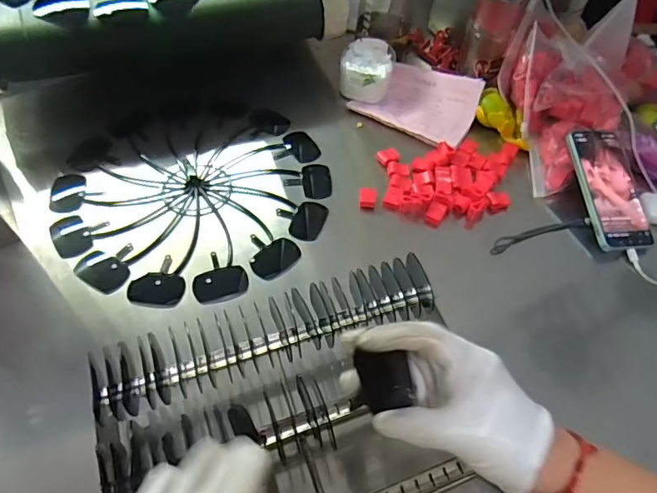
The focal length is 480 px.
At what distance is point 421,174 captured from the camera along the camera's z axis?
2.036 ft

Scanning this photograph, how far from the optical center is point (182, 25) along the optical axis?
622 millimetres

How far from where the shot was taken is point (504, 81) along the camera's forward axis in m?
0.68

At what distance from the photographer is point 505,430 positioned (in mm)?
289

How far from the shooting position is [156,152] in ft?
2.10

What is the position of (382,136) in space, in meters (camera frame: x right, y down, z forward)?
(0.080, -0.161, 0.701)

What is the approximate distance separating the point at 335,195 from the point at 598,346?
0.85 m

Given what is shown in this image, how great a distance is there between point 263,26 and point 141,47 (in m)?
0.16

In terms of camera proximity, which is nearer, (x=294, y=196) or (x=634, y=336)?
(x=294, y=196)

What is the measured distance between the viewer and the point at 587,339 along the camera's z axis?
110.7 centimetres

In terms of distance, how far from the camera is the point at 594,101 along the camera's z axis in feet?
2.05

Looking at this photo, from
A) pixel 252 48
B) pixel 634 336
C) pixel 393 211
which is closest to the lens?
pixel 393 211

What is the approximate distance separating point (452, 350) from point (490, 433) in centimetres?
5.4

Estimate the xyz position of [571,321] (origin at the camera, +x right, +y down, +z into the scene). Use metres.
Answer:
(0.578, 0.179, 1.116)

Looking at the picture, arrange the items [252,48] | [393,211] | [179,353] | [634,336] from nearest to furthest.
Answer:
[179,353], [393,211], [252,48], [634,336]

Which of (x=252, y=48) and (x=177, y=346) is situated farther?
(x=252, y=48)

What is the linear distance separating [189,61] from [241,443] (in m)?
0.51

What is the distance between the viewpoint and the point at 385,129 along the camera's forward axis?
2.287ft

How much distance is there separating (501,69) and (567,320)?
69.8cm

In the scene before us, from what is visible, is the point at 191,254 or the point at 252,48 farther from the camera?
the point at 252,48

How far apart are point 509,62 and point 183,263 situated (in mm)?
512

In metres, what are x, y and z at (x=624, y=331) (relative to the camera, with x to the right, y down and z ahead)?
(0.681, 0.197, 1.076)

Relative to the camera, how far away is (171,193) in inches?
23.82
